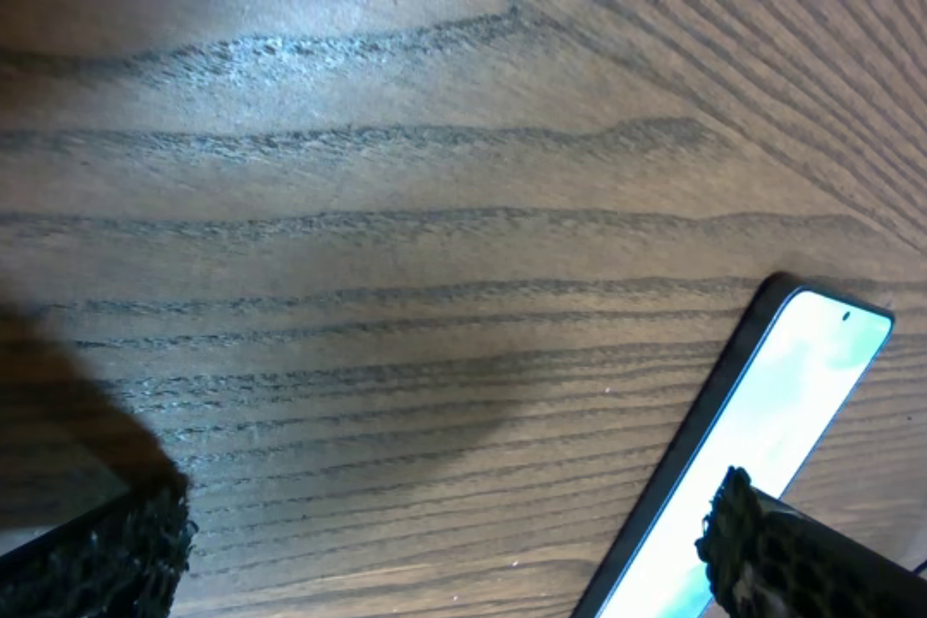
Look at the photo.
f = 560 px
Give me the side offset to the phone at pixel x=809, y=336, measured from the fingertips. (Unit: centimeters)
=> right by 10.6 cm
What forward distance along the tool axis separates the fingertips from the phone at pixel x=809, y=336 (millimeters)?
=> around 73 mm
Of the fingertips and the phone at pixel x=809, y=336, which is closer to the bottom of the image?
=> the fingertips
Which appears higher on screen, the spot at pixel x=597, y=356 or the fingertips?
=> the spot at pixel x=597, y=356
